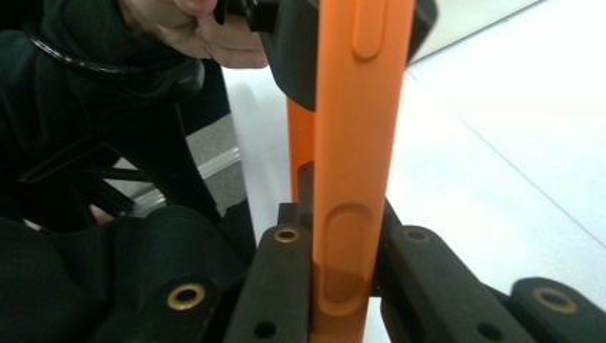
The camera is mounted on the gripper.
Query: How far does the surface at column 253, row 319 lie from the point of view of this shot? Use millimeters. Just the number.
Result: 51
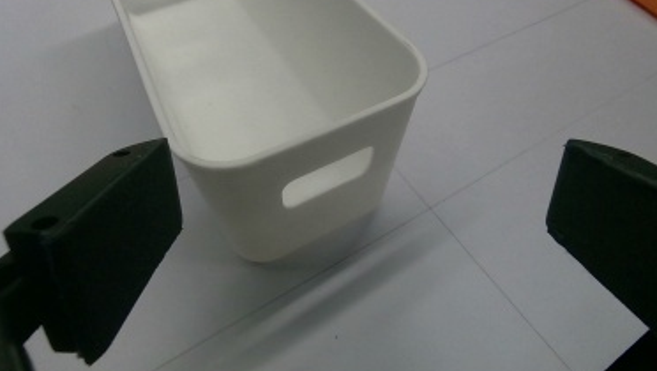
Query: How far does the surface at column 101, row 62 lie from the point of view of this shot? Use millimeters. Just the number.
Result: 288
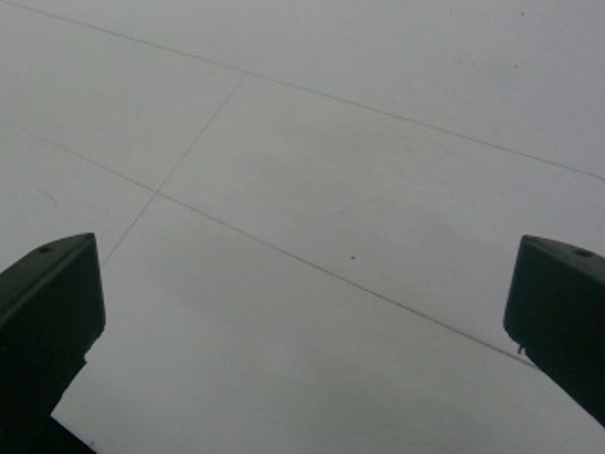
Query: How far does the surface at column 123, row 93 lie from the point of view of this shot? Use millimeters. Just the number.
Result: 245
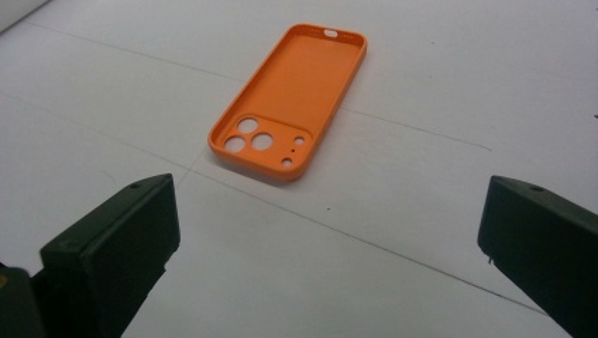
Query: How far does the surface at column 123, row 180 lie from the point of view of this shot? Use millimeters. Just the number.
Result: 225
